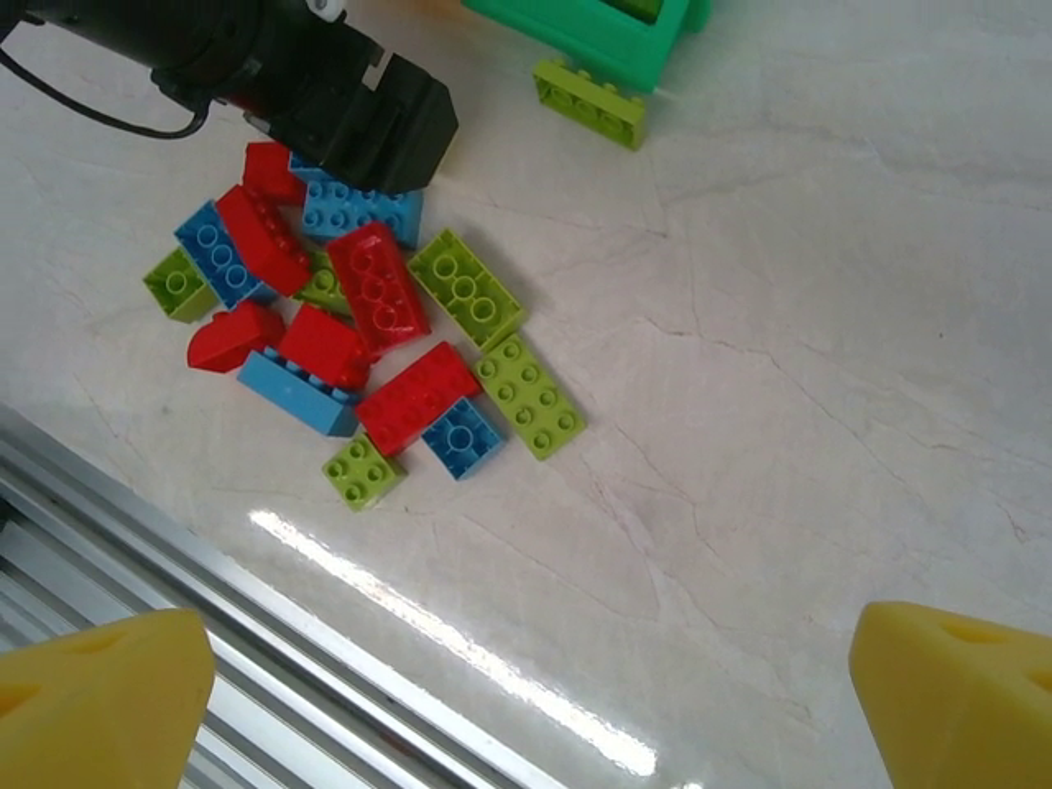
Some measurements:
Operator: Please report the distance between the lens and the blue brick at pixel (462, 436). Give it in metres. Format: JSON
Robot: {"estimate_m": 0.341}
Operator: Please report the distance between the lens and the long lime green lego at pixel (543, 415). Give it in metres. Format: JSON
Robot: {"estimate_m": 0.342}
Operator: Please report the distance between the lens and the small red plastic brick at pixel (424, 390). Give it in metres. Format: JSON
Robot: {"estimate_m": 0.345}
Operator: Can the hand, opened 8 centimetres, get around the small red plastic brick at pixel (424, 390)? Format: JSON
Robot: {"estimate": true}
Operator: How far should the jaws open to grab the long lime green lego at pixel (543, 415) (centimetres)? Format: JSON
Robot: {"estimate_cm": 3.1}
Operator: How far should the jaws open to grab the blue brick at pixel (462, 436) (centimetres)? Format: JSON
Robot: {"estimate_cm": 3.2}
